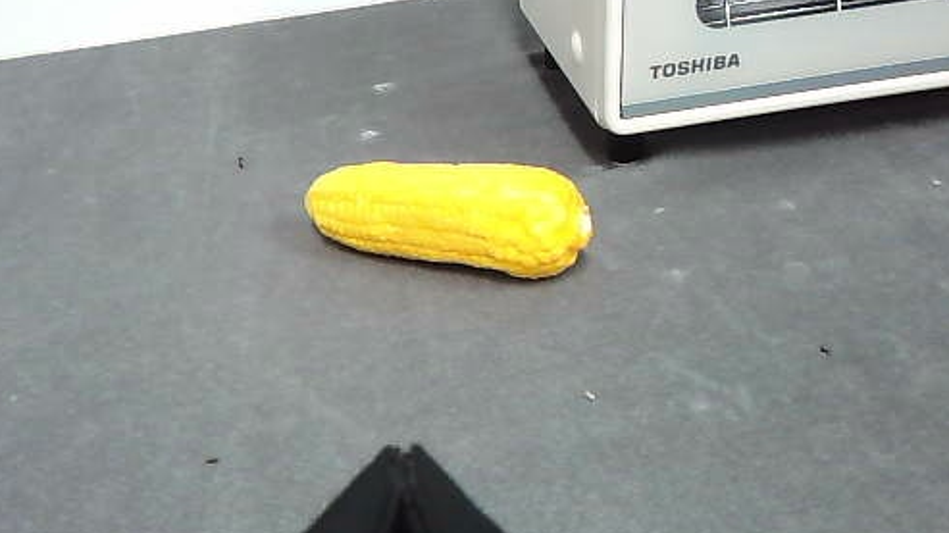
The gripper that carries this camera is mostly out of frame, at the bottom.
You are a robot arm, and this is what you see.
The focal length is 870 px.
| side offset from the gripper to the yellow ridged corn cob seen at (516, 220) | 0.044 m right |
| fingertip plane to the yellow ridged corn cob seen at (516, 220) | 0.226 m |
